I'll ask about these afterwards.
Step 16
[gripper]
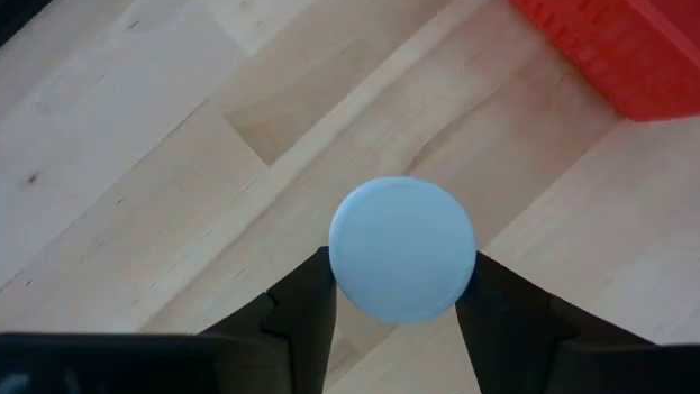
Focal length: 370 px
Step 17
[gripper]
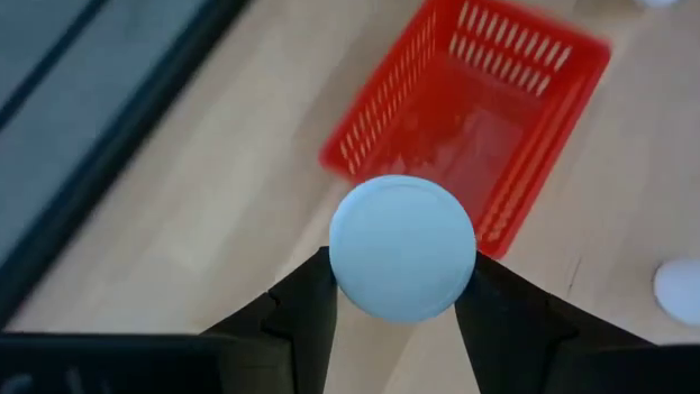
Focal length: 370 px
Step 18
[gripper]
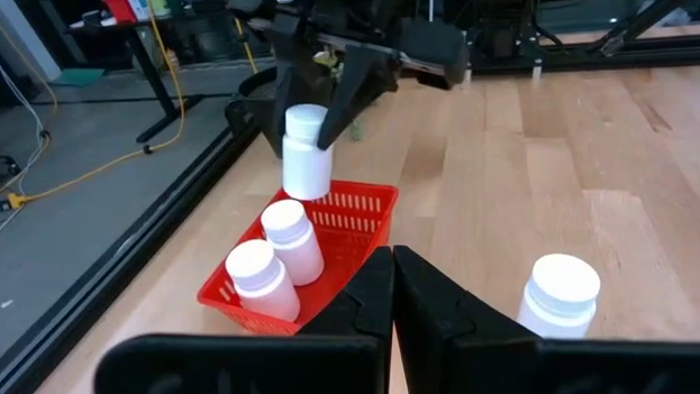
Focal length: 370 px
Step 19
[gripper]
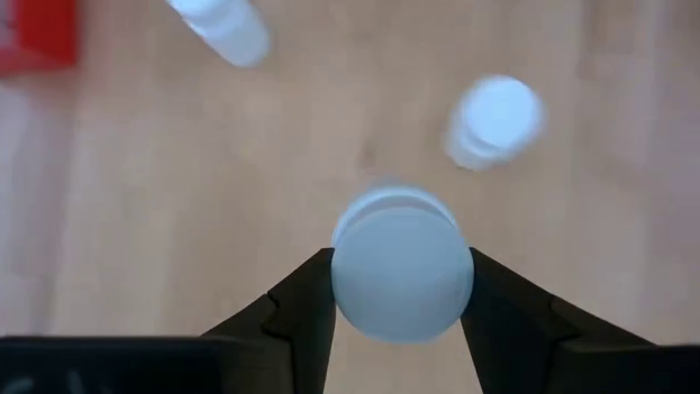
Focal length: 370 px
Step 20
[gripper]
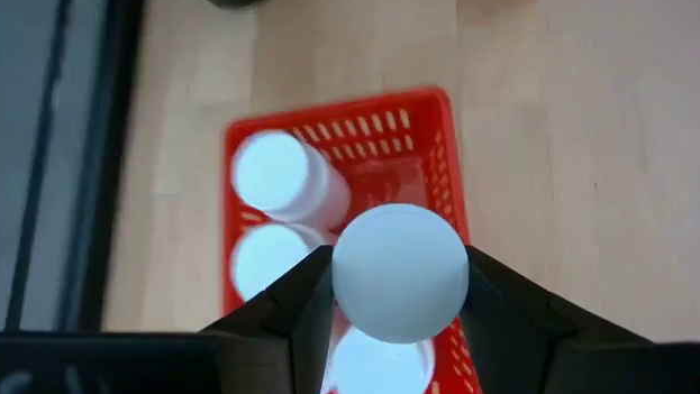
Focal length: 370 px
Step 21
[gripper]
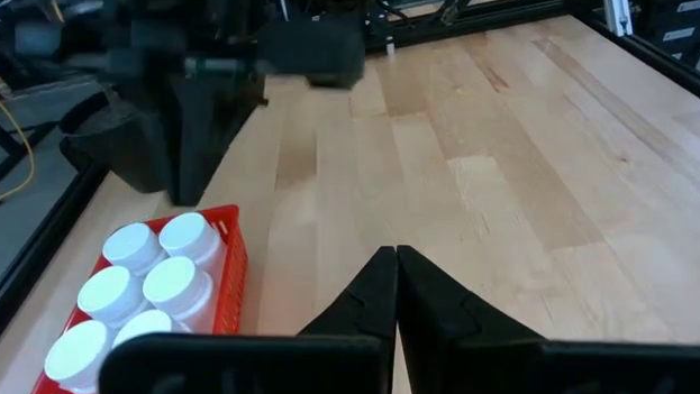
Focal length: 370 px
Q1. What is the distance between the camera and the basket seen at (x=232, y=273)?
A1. Approx. 27.7 cm

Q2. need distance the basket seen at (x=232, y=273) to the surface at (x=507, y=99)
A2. Approx. 37.7 cm

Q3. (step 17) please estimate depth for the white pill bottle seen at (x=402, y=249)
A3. Approx. 8.3 cm

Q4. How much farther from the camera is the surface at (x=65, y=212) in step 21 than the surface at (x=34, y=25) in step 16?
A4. 23.3 cm

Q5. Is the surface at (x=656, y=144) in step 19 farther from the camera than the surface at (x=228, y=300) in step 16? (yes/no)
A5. Yes

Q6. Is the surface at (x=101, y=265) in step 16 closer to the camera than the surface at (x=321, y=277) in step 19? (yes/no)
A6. No

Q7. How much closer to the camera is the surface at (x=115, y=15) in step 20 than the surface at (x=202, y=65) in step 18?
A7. 336.6 cm

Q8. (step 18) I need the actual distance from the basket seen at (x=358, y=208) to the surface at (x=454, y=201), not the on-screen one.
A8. Approx. 10.9 cm

